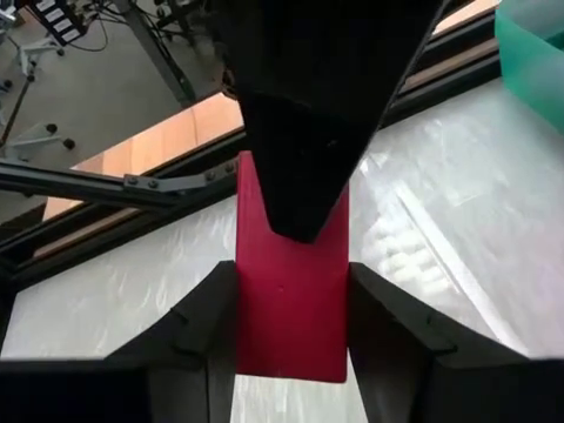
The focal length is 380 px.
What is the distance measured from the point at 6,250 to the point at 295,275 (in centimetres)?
45.2

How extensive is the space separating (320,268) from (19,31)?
4350 mm

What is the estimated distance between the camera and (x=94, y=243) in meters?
0.392

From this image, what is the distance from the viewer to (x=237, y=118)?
457mm

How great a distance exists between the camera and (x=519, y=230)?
0.873ft

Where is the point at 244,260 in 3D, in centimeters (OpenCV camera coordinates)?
(-1.0, 1.3, 10.1)

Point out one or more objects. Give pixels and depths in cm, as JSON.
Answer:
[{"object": "red block", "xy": [289, 293], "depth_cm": 9.9}]

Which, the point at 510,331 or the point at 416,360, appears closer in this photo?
the point at 416,360

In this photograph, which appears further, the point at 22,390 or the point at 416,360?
the point at 416,360

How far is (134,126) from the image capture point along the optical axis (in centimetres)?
186.9

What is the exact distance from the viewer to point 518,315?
0.236 metres

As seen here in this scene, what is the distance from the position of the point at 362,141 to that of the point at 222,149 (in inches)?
13.56

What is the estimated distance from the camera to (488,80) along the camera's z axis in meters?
0.360

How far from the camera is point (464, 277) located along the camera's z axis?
259 mm

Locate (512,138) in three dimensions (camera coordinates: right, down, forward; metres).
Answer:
(0.181, -0.058, 0.312)

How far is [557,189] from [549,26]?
0.156 meters

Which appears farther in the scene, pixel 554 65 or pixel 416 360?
pixel 554 65

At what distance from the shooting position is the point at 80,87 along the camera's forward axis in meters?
2.421
